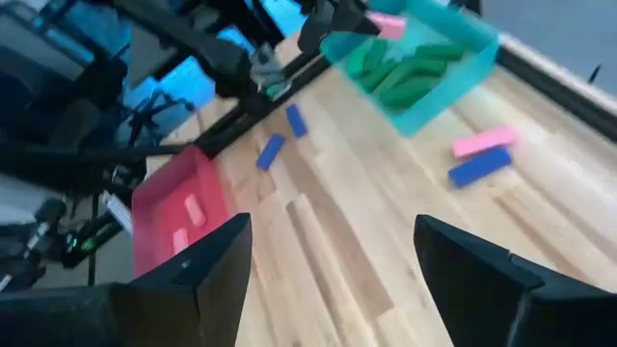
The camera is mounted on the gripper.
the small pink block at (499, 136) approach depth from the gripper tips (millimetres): 309
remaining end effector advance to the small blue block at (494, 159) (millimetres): 289
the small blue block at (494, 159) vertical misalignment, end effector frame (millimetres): 70 down
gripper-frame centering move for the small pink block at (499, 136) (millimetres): 237 right; 44 down
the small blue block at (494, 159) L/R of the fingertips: right
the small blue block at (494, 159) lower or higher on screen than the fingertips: higher
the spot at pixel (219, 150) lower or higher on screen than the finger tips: higher
